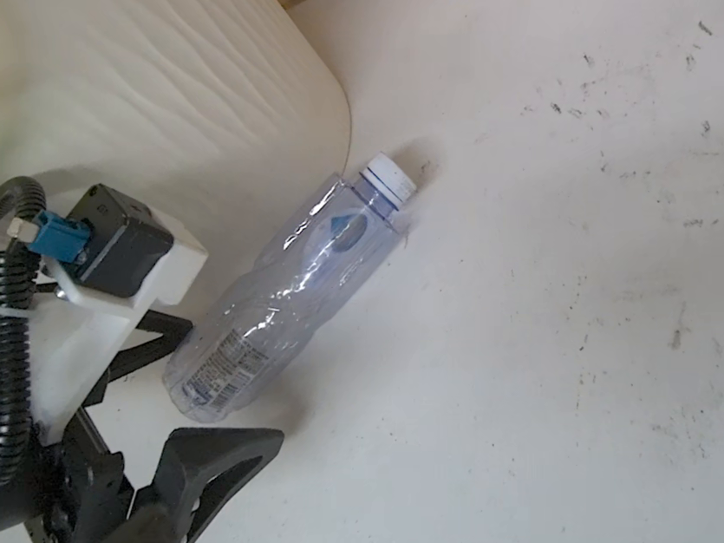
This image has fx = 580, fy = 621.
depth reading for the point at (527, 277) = 323 millimetres
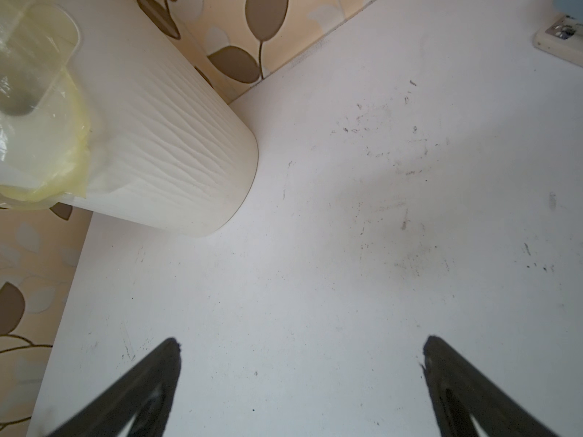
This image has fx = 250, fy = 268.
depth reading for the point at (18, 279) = 637 millimetres
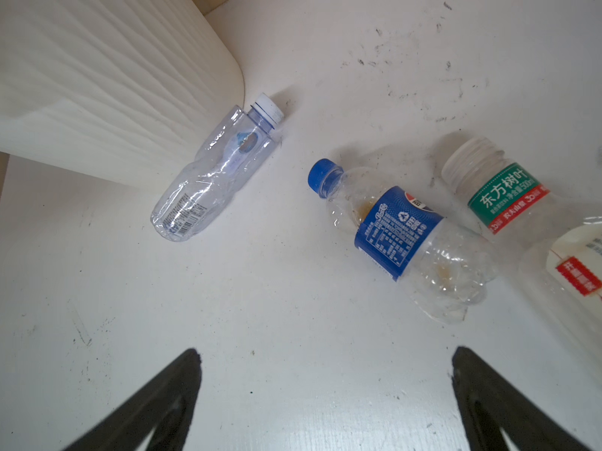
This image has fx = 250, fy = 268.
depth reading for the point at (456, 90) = 228 millimetres
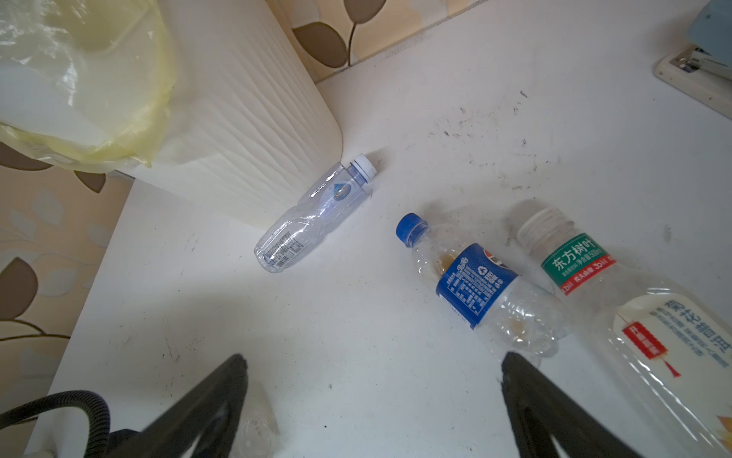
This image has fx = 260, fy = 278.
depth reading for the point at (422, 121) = 364 millimetres
